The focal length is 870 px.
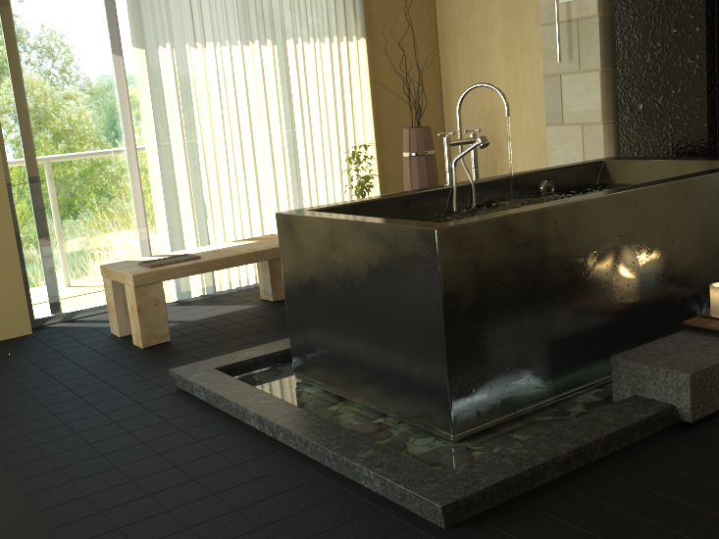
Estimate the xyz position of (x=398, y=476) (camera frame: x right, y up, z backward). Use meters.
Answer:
(0.12, -0.61, -2.56)

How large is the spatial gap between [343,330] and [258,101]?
9.55ft

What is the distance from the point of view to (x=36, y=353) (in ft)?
15.6

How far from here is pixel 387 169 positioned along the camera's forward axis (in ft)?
21.5

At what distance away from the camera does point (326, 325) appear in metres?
3.47

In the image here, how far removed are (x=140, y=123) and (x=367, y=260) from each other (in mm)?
3045

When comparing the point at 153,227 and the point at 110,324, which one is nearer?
the point at 110,324

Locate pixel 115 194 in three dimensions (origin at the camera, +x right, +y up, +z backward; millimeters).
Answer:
(-1555, 478, -5592)

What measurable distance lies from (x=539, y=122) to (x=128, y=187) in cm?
280

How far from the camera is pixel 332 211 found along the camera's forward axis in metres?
3.70

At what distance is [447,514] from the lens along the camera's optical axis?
2.38 metres

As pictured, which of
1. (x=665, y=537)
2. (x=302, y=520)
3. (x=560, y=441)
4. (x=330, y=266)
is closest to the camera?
(x=665, y=537)

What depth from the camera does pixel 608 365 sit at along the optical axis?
10.9ft

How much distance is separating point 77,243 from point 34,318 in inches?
20.9

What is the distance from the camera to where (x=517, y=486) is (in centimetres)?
253

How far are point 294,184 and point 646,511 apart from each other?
4128 mm

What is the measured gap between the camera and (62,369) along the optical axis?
14.4 ft

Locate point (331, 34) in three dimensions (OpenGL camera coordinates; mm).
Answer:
(-198, 1645, -6111)

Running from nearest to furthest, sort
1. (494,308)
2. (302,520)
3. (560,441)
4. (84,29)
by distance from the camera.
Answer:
(302,520)
(560,441)
(494,308)
(84,29)

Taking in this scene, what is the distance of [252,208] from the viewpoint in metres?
5.90

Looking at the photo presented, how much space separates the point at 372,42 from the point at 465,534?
4.68 metres

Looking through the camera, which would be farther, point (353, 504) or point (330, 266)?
point (330, 266)

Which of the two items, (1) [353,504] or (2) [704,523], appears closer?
(2) [704,523]
